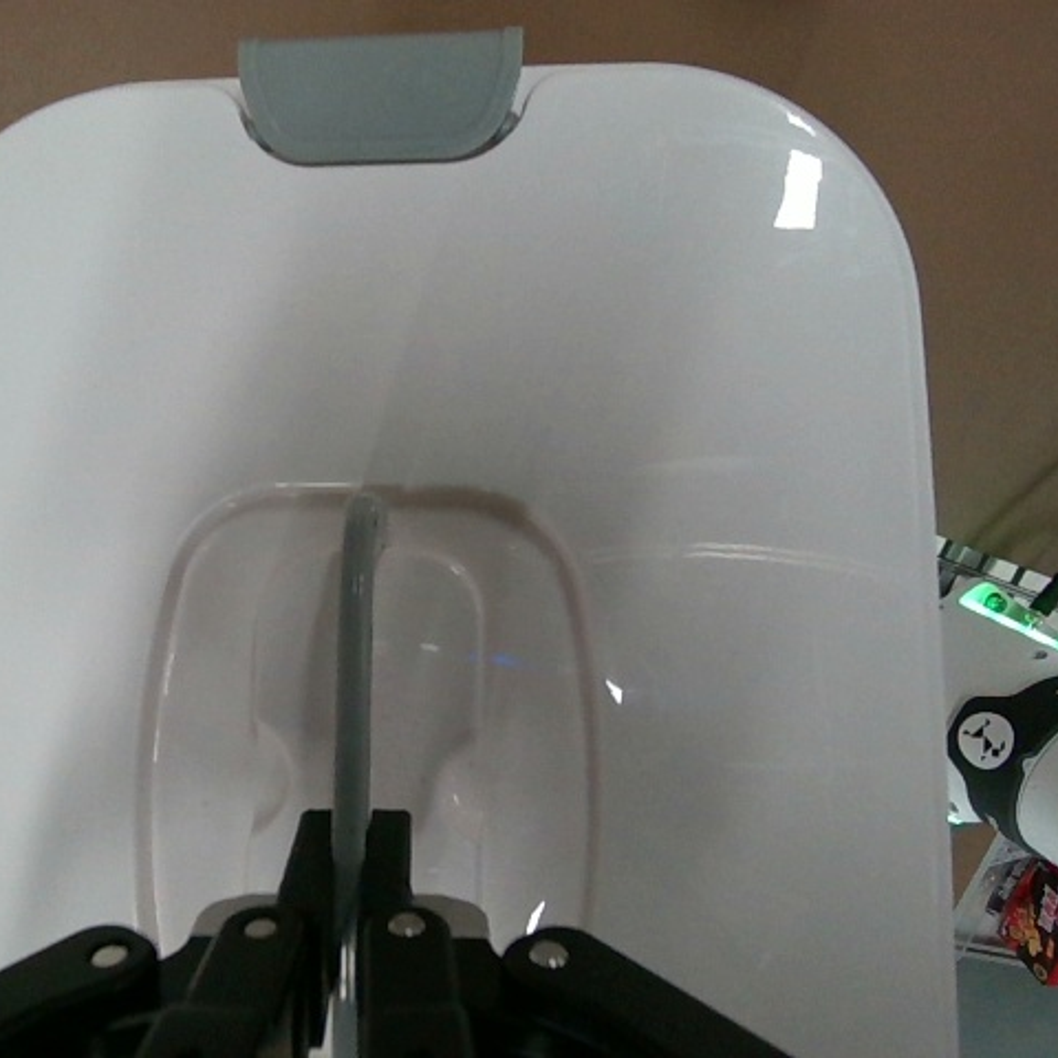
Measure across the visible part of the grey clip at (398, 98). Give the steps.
Actual size: about 5.6 cm
Edges: (247, 105), (513, 93)
Apparent size = sqrt((513 - 247)^2 + (105 - 93)^2) = 266 px
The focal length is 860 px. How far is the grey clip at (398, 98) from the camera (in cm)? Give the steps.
Distance = focal length * actual size / apparent size = 860 * 5.6 / 266 = 18.1 cm
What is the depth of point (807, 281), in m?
0.175
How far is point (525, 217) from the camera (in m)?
0.182
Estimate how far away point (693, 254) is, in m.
0.178
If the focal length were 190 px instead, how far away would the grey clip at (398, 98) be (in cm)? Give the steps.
Distance = focal length * actual size / apparent size = 190 * 5.6 / 266 = 4.0 cm
